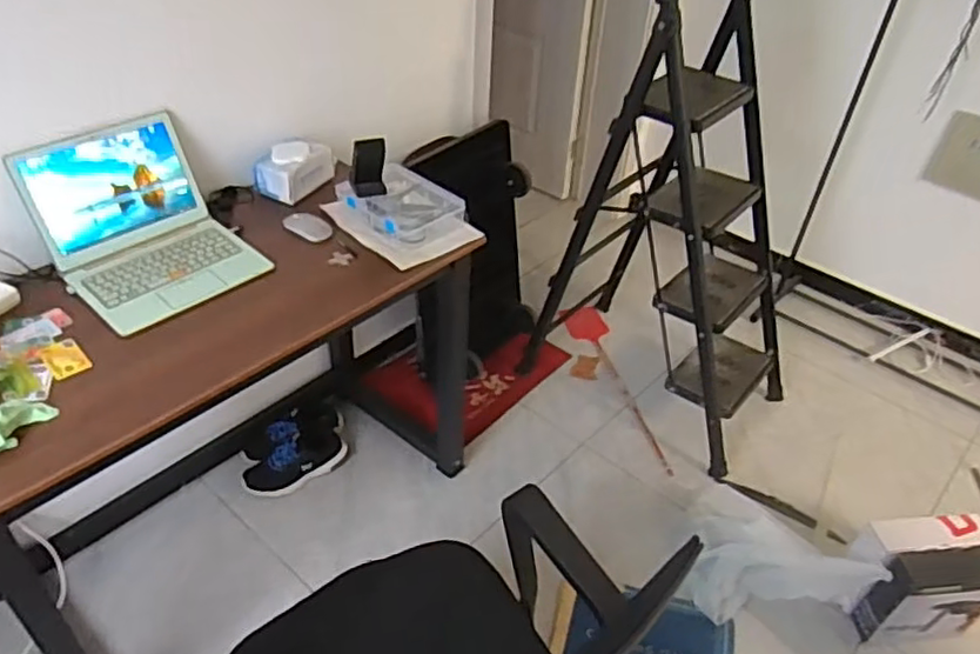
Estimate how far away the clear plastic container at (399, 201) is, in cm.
149.3
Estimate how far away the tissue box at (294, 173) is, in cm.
155.0
